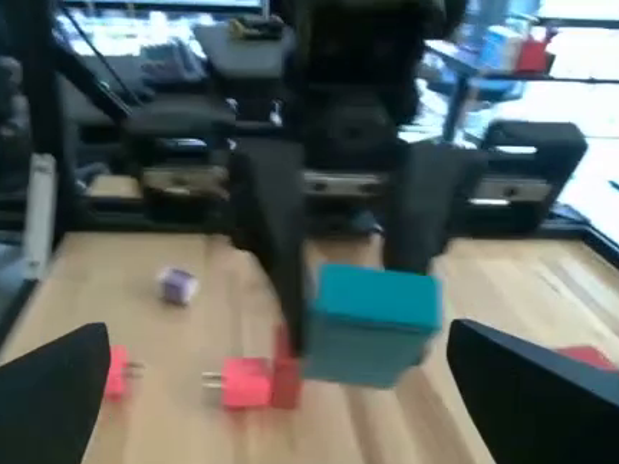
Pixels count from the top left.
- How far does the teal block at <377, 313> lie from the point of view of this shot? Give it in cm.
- Approximately 12 centimetres.
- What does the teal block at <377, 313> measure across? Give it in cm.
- Probably around 3 centimetres.
